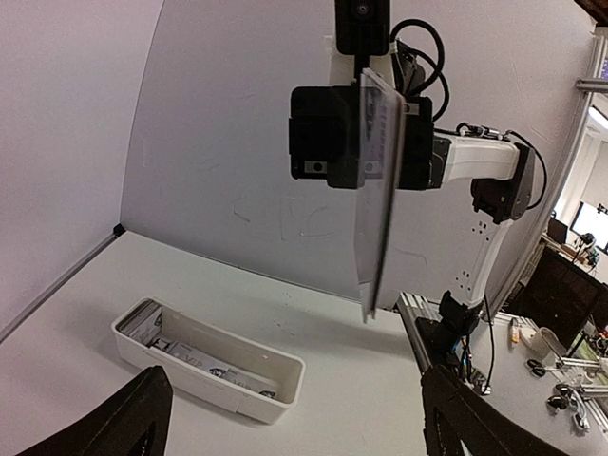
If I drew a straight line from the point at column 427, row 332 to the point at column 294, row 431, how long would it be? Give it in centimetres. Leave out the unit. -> 41.8
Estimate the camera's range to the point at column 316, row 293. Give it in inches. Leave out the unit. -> 29.4
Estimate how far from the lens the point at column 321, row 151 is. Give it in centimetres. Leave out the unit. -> 22.3
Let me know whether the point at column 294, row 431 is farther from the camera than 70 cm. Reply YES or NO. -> NO
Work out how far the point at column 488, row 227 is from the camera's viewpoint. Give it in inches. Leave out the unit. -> 18.8
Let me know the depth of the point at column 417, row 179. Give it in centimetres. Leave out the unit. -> 21.7
